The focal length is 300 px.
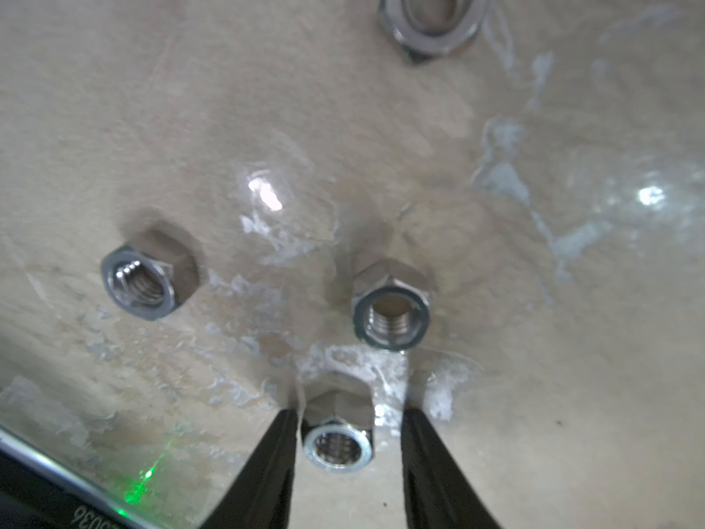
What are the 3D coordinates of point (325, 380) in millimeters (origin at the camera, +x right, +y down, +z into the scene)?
(-8, 31, 86)

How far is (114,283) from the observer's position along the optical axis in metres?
0.069

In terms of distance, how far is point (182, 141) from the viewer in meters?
0.062

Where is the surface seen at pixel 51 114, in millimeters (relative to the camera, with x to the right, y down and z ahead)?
(-64, -30, 62)

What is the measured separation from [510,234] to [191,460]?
0.417 feet

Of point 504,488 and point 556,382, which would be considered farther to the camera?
point 504,488

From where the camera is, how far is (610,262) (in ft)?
0.210

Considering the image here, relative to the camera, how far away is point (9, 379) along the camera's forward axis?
0.100m

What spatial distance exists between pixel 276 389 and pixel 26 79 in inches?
3.47

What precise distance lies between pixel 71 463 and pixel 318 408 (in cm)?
11.3

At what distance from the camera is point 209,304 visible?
0.078m

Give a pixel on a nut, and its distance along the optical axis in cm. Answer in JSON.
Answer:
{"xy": [338, 442], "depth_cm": 8.8}

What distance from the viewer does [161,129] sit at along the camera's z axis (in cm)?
6.1

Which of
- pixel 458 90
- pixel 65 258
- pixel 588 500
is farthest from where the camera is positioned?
pixel 588 500

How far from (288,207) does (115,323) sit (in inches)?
2.48

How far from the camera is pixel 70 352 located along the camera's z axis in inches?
3.61

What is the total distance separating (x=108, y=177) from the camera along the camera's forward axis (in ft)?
0.218

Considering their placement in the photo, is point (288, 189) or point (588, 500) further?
point (588, 500)
